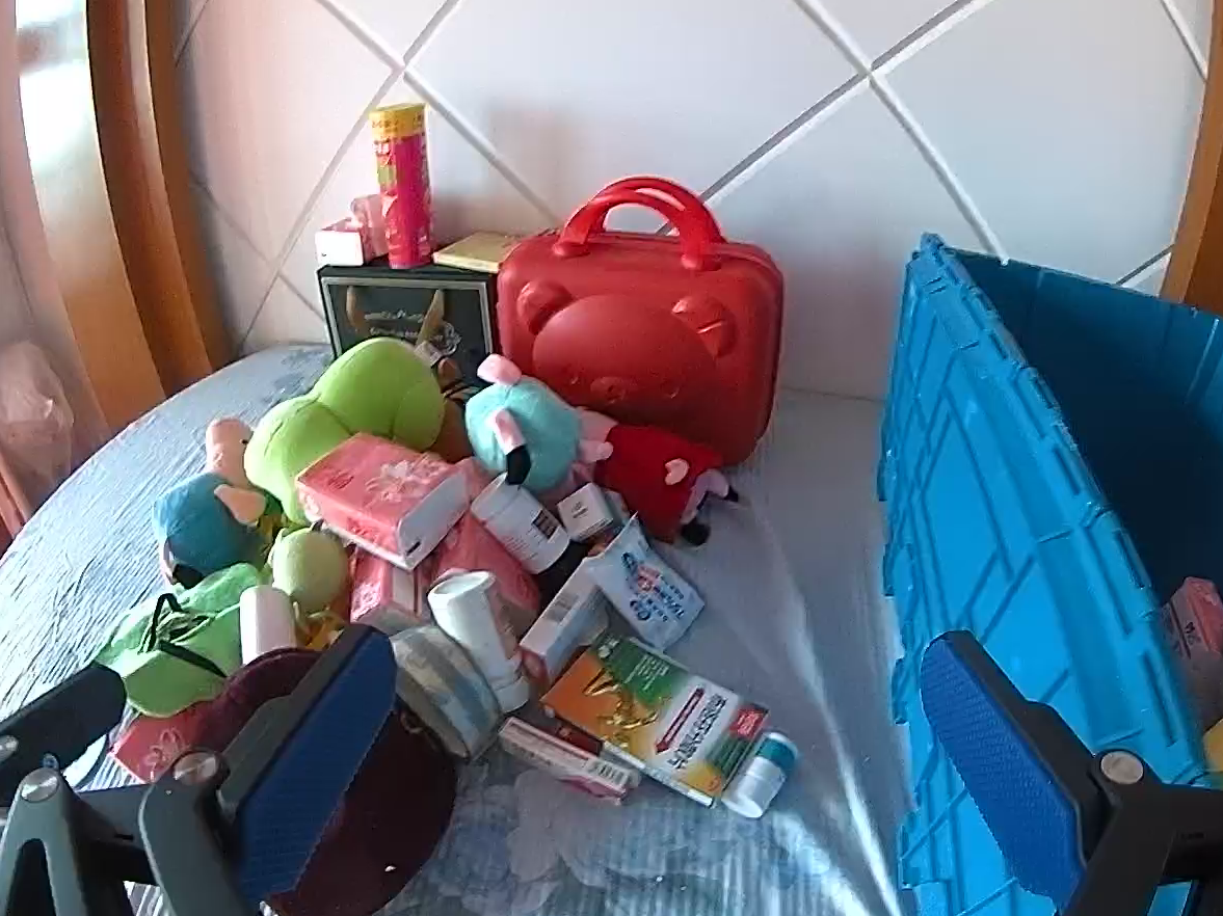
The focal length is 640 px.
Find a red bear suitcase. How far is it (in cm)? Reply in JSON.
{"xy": [645, 328], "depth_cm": 60.6}
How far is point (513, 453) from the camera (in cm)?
49.5
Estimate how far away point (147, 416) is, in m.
0.790
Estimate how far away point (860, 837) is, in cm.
37.2
